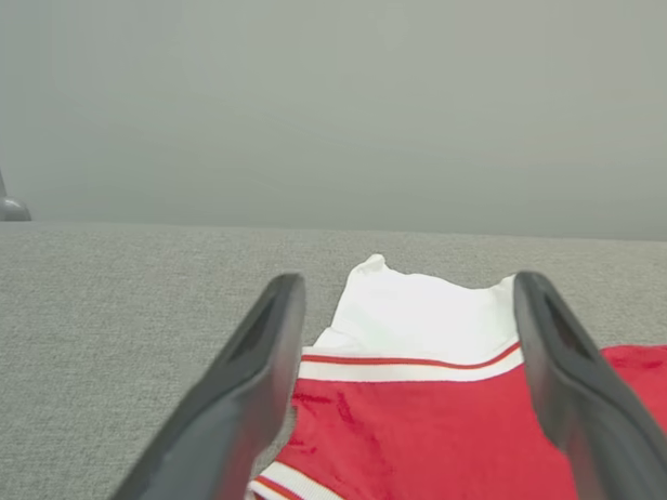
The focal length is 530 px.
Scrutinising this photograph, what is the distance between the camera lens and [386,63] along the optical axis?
59.5 centimetres

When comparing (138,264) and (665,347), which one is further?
(138,264)

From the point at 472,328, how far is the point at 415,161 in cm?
37.1

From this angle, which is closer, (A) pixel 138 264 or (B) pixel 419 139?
(A) pixel 138 264

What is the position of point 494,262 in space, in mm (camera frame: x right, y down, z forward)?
(131, 10, 418)

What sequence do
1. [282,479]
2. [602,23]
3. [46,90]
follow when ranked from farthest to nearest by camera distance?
[46,90], [602,23], [282,479]

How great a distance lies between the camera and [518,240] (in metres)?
0.462

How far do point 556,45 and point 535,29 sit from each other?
0.031m

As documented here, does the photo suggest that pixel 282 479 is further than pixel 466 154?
No

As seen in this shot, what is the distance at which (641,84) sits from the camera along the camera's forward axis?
0.589m

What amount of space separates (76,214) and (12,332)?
443mm

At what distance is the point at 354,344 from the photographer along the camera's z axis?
0.300 meters

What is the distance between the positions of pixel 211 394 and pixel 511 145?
628mm

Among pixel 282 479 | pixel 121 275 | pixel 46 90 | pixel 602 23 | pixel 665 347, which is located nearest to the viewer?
pixel 282 479

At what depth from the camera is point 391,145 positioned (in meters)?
0.647

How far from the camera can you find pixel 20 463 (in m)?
0.243

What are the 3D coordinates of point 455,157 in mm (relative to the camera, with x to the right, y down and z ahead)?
(153, -117, 652)

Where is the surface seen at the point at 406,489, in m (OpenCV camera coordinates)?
(0.033, 0.107, 0.232)

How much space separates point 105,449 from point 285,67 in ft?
1.525

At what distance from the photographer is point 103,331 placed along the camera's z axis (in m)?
0.318

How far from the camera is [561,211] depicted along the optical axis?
0.684 meters

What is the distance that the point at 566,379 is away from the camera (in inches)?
2.97

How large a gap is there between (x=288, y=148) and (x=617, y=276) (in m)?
0.406
